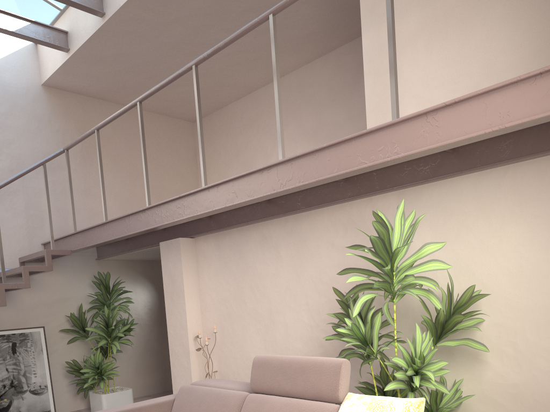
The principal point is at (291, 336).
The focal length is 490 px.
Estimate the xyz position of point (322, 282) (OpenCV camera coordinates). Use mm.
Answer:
(256, -442, 4023)

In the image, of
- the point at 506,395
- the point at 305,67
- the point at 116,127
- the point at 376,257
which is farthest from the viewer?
the point at 116,127

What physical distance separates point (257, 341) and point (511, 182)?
2593 mm

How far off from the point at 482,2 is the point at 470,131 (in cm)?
130

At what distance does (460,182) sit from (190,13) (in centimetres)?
359

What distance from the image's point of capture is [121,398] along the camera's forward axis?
6269 mm

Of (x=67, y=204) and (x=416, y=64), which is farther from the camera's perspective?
(x=67, y=204)

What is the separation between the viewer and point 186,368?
5.23 meters

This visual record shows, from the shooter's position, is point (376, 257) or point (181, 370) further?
point (181, 370)

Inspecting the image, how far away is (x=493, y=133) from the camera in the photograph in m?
2.28

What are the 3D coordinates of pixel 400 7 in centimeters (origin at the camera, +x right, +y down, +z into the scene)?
(76, -230, 340)

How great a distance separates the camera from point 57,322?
641 cm

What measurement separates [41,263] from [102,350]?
1.35 m

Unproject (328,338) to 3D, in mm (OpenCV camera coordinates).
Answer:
(258, 20, 3396)

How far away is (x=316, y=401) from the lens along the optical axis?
2.96 meters

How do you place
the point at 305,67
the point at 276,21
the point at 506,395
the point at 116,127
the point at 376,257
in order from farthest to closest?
the point at 116,127 > the point at 305,67 > the point at 276,21 > the point at 506,395 > the point at 376,257

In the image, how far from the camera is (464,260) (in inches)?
125

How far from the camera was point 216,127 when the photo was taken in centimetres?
754

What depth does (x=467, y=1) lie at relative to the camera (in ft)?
10.1

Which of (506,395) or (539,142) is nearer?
(539,142)

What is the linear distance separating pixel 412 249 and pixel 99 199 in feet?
16.6

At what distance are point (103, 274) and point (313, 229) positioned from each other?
146 inches

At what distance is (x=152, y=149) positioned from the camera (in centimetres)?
739
